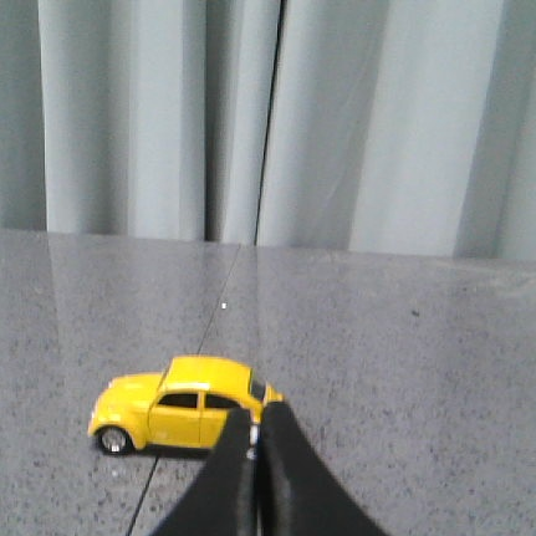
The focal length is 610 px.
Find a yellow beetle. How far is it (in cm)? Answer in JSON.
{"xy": [175, 407], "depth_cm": 30.5}
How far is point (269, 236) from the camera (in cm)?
70.1
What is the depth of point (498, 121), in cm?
64.9
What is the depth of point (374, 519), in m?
0.271
